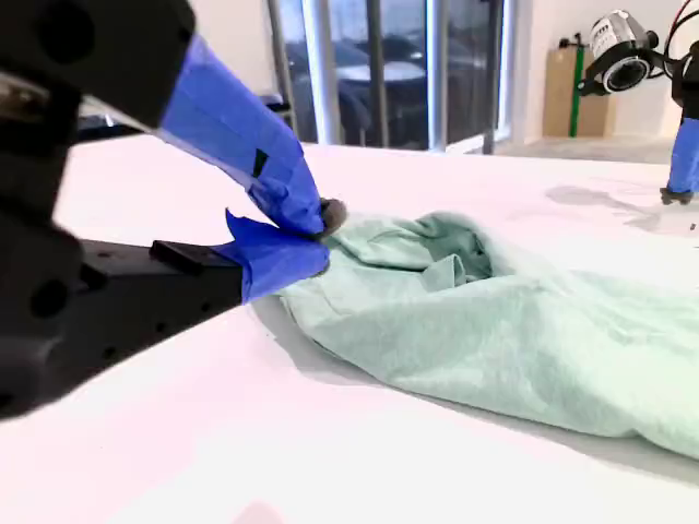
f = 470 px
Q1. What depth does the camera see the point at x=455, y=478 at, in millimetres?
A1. Depth: 139 millimetres.

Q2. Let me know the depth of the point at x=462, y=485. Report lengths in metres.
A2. Looks like 0.137 metres.

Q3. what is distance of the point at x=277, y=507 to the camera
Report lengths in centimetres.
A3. 13.5 centimetres or so.

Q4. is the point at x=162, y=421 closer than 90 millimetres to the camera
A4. No

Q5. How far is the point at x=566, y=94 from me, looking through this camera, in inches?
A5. It's about 119.2 inches away.

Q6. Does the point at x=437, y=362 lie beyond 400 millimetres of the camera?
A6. No

